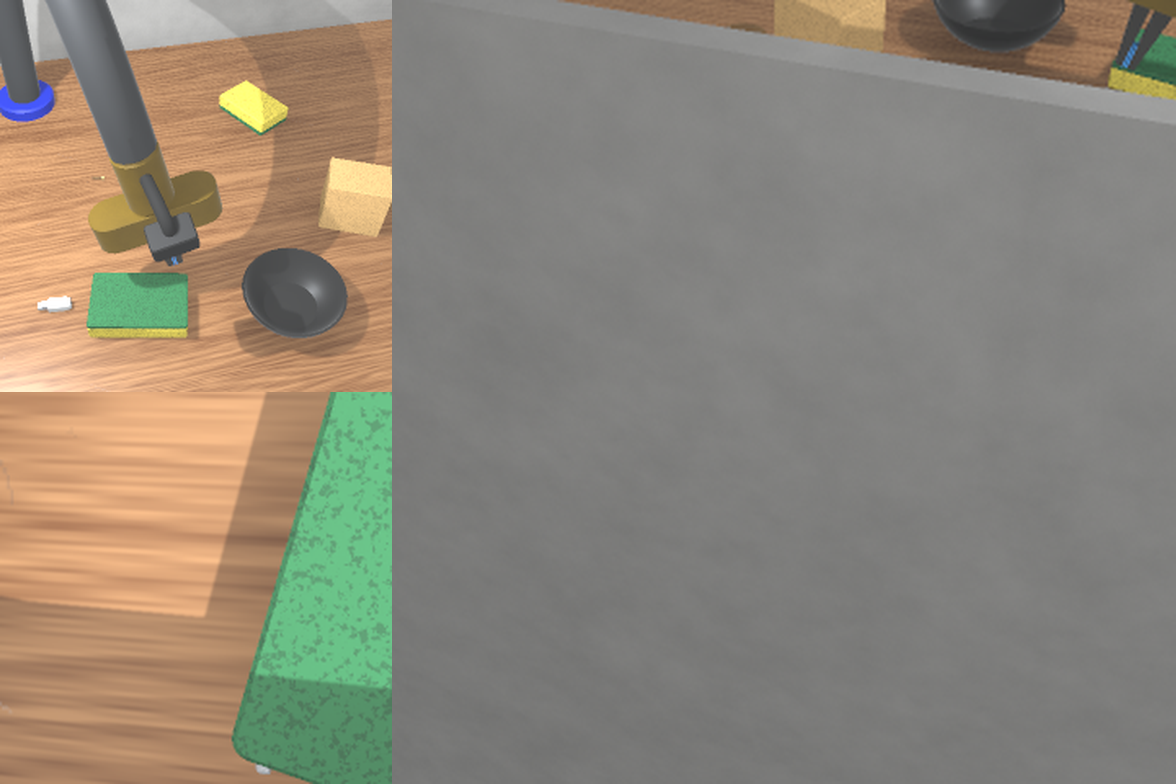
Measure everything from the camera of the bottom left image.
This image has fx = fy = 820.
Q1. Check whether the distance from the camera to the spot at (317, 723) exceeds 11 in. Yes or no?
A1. No.

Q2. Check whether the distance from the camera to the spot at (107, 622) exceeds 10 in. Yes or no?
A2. No.

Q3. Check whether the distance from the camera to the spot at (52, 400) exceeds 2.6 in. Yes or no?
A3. Yes.

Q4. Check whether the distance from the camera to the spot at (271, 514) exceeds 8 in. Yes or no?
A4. No.

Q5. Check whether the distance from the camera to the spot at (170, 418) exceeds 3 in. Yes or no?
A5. Yes.

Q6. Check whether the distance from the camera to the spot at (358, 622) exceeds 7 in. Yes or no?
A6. No.

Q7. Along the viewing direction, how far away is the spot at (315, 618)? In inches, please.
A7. 4.9

